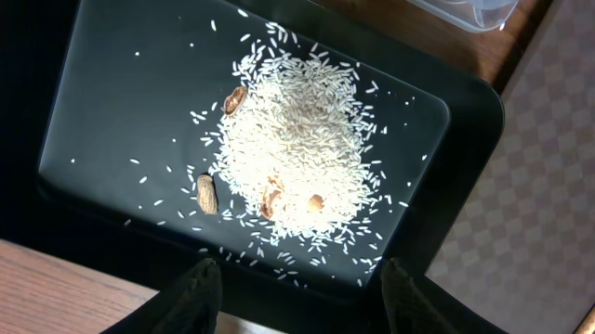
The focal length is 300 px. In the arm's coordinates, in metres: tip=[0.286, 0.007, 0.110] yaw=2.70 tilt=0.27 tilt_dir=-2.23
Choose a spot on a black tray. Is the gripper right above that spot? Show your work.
Black tray: at (145, 260)
Where the gripper would land: (289, 186)
Error right in the picture ≈ -0.094 m
Error up in the picture ≈ -0.047 m
Picture right, in the arm's axes = (cos(yaw), sin(yaw)) = (cos(2.70), sin(2.70)) = (-0.904, 0.427)
Picture up, in the arm's axes = (-sin(yaw), cos(yaw)) = (-0.427, -0.904)
Move = error right * picture right + error up * picture up = -0.094 * (-0.904, 0.427) + (-0.047) * (-0.427, -0.904) = (0.105, 0.002) m
New position = tip + move = (0.286, 0.007) + (0.105, 0.002) = (0.391, 0.009) m
Distance to move = sqrt(0.105^2 + 0.002^2) = 0.105 m
Lined up (within 0.02 m)? 0.105 >= 0.02, so no
